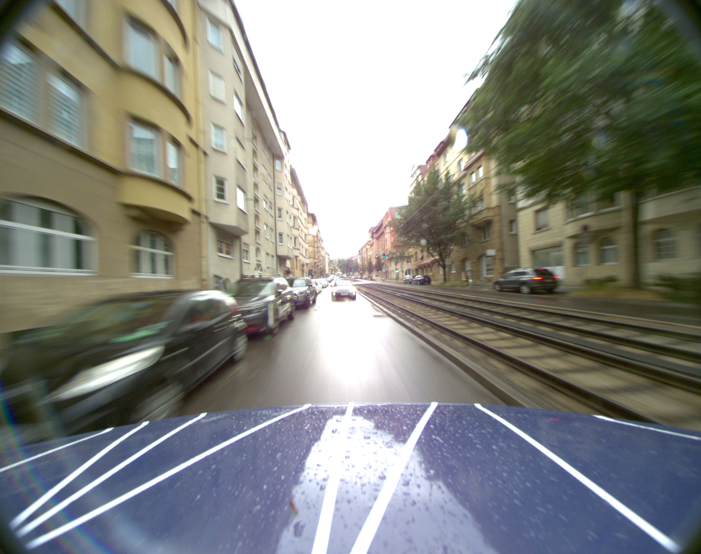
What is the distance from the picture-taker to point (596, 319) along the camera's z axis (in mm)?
7592

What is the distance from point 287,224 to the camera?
89.4ft

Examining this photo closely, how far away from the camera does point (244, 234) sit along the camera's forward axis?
15099 millimetres

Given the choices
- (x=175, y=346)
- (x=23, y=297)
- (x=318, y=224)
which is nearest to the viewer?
(x=175, y=346)

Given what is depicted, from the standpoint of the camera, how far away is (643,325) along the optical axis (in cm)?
646

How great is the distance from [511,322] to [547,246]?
621 inches

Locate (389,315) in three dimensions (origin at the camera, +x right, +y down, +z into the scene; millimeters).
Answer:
(1459, 1390, 9624)

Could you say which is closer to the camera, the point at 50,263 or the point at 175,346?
the point at 175,346

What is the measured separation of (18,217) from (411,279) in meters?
40.2

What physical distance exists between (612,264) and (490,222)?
12.6 m

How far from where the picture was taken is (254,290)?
7519mm

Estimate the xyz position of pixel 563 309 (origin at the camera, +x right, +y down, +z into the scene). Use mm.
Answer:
(8415, 1200, 9783)

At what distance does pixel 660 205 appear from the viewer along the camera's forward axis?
40.1ft

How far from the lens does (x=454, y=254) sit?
34.8 m

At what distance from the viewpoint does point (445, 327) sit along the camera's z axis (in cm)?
787

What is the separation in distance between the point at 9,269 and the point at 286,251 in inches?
865

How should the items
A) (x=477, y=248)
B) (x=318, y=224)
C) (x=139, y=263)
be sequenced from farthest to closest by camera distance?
1. (x=318, y=224)
2. (x=477, y=248)
3. (x=139, y=263)

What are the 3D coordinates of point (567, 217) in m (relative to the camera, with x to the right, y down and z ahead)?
(15.47, -4.48, 17.62)

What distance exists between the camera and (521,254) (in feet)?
82.7

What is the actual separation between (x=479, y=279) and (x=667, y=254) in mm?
16587

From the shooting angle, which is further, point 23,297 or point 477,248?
point 477,248

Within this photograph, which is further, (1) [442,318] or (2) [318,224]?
(2) [318,224]

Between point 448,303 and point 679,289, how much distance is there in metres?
8.11
